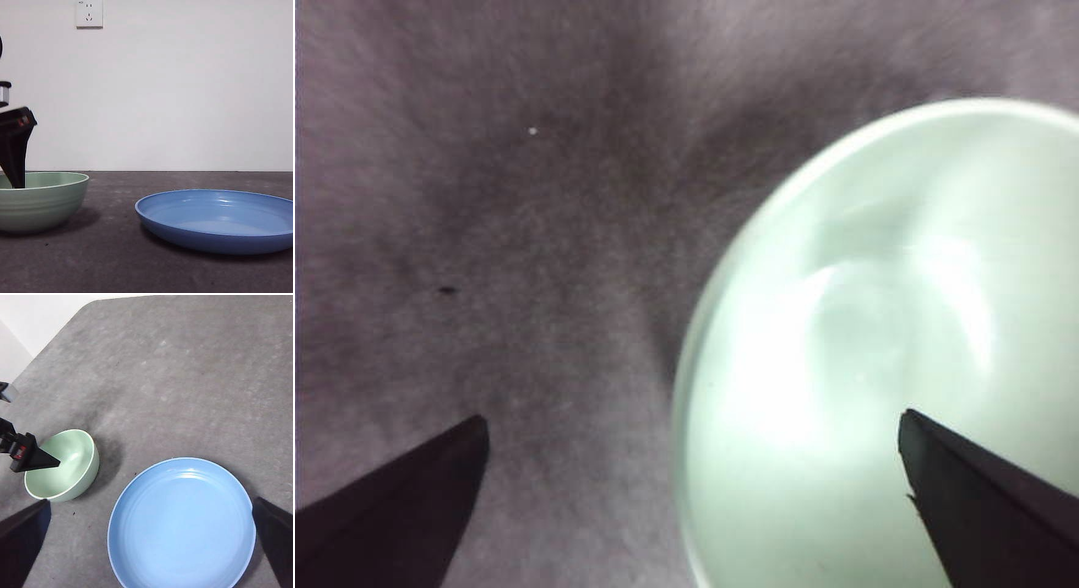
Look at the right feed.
> Work out how far left or right the bowl at pixel (884,343) is from the claw. No need to be exact.
6 cm to the right
> How far ahead, along the approach direction, is the bowl at pixel (884,343) from the gripper fingers? No need to be exact.
5 cm
